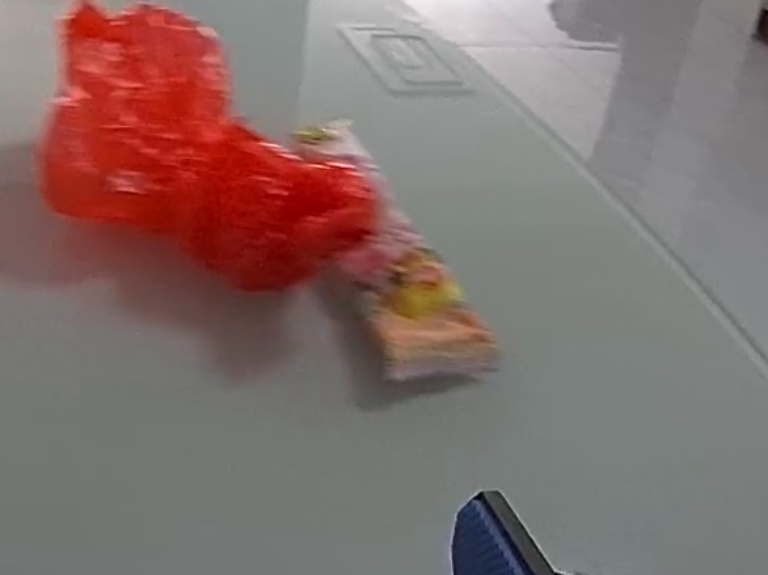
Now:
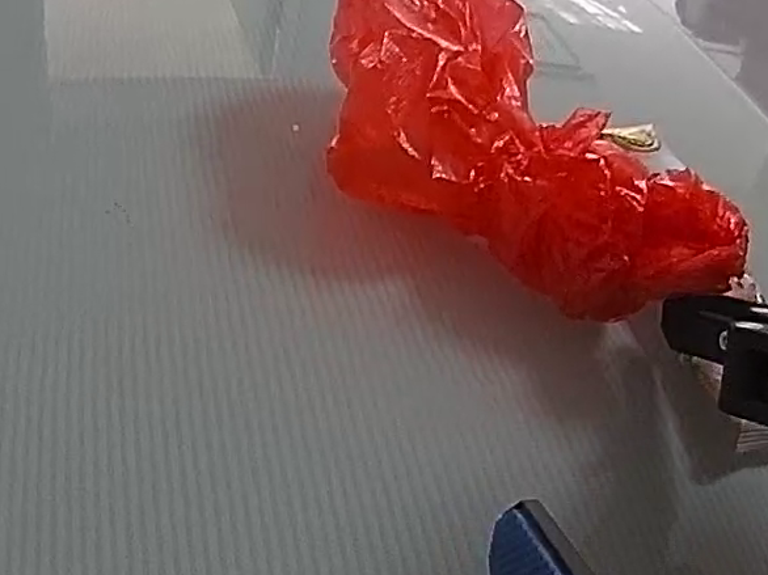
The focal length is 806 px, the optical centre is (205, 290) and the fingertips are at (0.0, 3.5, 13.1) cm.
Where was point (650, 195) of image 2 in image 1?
[292, 179]
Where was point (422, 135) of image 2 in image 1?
[104, 158]
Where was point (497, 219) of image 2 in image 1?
[173, 217]
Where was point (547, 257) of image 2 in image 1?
[218, 242]
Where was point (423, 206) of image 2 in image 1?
[117, 215]
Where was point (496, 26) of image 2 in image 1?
[186, 62]
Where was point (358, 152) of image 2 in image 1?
[60, 178]
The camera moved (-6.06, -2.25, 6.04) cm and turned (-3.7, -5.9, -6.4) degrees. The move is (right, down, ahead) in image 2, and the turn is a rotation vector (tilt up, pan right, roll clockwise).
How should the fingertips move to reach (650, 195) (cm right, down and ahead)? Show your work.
Match in image 1: (292, 179)
Lens distortion: too large to triangulate
Estimated depth ~ 19.1 cm
Right of the camera ~ 11.9 cm
Down from the camera ~ -2.5 cm
From the fingertips = (right, down, depth) - fingertips = (11.9, -2.5, 19.1) - (0.0, 3.5, 13.1) = (11.9, -6.0, 6.0) cm
Is that point where the fingertips would close? no
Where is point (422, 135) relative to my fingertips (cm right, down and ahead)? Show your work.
Match in image 1: (104, 158)
Lens distortion: small
With the camera's turn undone = (104, 158) rotated by (3.7, 5.9, 6.4) degrees = (205, 99)
Parallax in x = 205 - 422 = -217 px
Pixels from centre = 205 - 205 = 0 px
Depth = (focal length * move right - pixels from centre * move ahead) / parallax = (806 * (-6.06) - 0 * 6.04) / (-217) = (-4884.36 - 0) / (-217) = -4884.36 / (-217) = 22.5 cm
Right of the camera ~ 6.3 cm
Down from the camera ~ -4.5 cm
From the fingertips = (right, down, depth) - fingertips = (6.3, -4.5, 22.5) - (0.0, 3.5, 13.1) = (6.3, -8.0, 9.4) cm
Is that point where the fingertips would close? no
